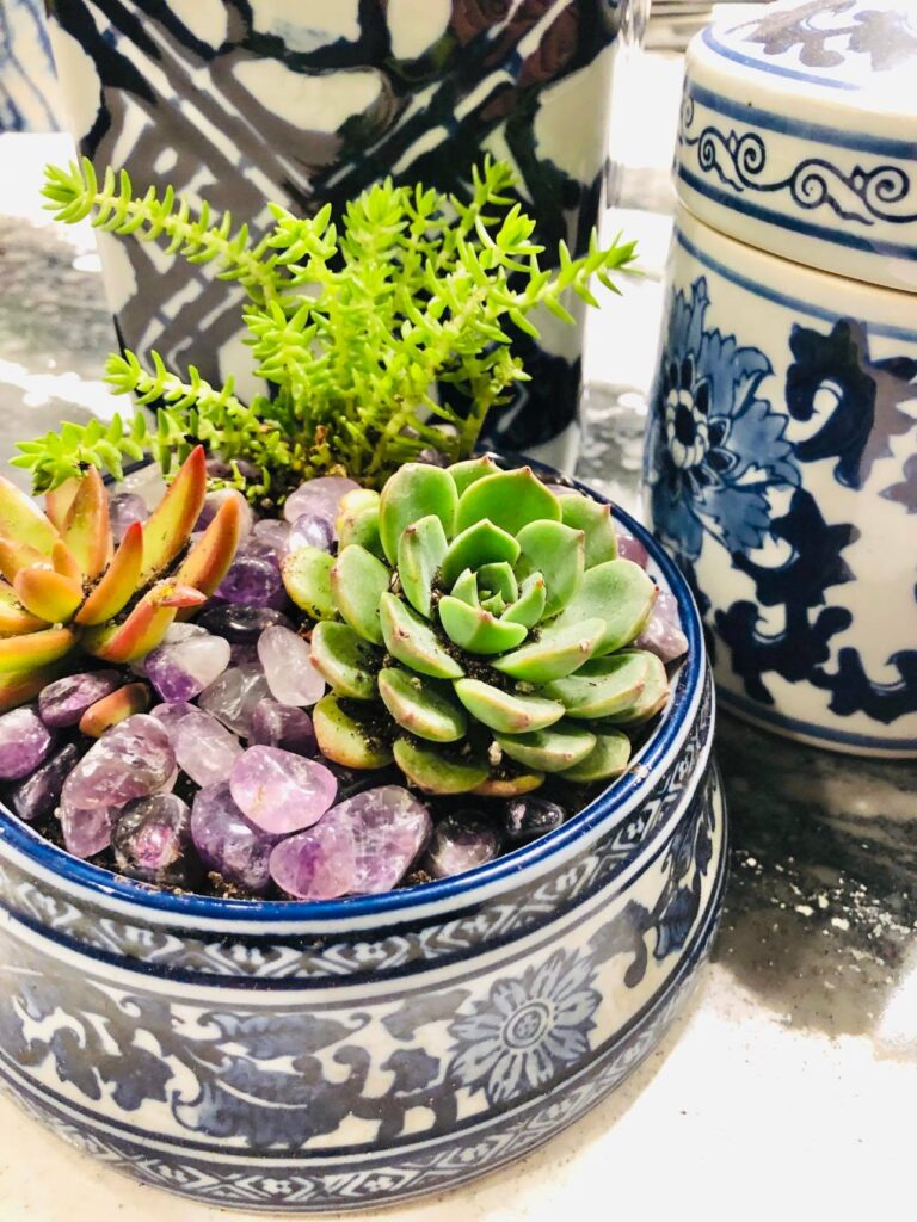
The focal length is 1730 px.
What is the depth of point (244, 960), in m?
0.282
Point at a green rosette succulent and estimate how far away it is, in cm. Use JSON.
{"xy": [478, 633], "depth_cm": 29.3}
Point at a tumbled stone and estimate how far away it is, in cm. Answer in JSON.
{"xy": [355, 847], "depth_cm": 29.1}
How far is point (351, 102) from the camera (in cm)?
38.4
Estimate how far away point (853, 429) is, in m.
0.347
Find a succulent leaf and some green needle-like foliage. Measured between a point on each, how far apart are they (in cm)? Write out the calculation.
Succulent leaf: at (174, 516), depth ≈ 32.7 cm
Green needle-like foliage: at (334, 325), depth ≈ 34.7 cm
Gap across the image ≈ 4.9 cm
Depth gap = 34.7 − 32.7 = 2.0 cm
Total distance = √(gap across the image² + depth gap²) = √(4.9² + 2.0²) = 5.3 cm
